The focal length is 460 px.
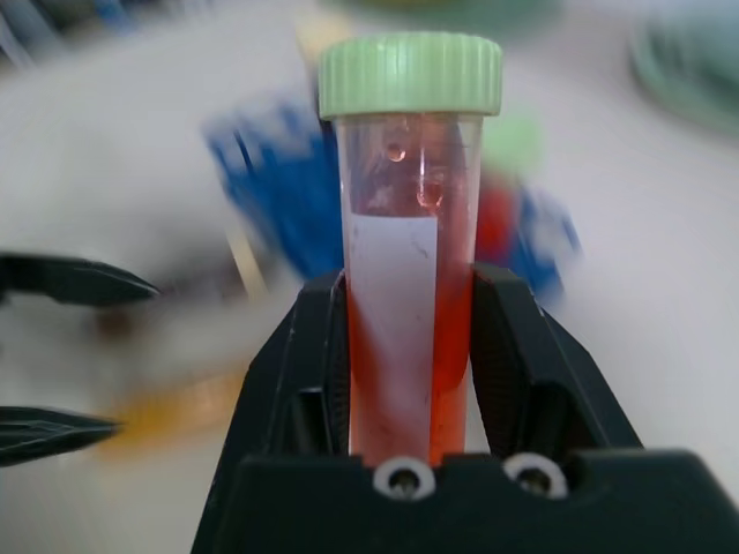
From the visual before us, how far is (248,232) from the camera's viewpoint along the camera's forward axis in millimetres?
336

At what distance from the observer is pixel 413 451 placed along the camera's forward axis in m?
0.096

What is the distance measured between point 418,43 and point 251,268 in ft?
0.770

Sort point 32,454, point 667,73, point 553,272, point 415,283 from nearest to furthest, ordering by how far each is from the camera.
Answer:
point 415,283, point 32,454, point 553,272, point 667,73

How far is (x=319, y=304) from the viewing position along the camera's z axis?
8.3 centimetres

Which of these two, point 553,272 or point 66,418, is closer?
point 66,418

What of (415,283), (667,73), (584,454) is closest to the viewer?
(584,454)

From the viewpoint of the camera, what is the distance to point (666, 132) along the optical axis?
388 mm

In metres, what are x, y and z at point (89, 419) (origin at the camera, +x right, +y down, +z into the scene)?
(-0.122, 0.065, 0.201)

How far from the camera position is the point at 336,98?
78 mm

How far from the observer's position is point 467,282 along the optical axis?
9.0 cm

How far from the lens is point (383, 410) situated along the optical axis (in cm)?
9.4

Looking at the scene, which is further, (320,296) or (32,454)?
(32,454)

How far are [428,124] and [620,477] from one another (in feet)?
0.191

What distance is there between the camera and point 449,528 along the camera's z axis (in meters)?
0.051

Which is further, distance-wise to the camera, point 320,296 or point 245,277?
point 245,277

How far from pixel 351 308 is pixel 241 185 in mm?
242

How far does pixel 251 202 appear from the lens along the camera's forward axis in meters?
0.300

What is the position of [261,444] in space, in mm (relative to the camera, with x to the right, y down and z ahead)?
(-14, 23, 62)

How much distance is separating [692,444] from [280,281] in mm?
244

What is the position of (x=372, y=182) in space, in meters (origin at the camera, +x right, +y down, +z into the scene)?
(0.001, -0.016, 0.082)

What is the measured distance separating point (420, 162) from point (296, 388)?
4.3cm

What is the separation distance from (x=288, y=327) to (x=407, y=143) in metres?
0.037
